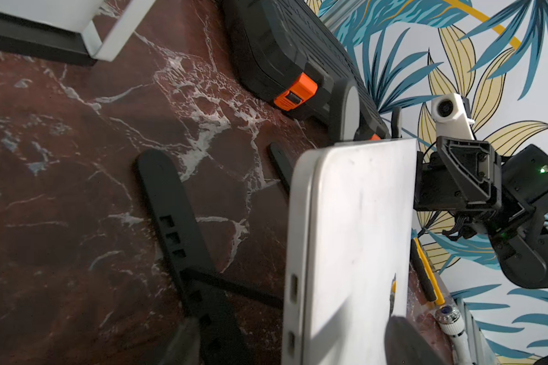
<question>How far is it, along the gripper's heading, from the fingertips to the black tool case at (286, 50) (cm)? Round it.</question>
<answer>About 30 cm, forward only.</answer>
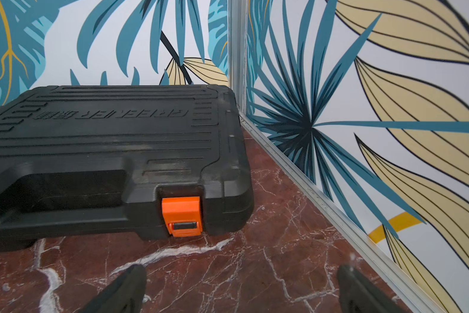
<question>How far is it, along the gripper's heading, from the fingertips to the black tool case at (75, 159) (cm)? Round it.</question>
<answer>About 13 cm, forward only.</answer>
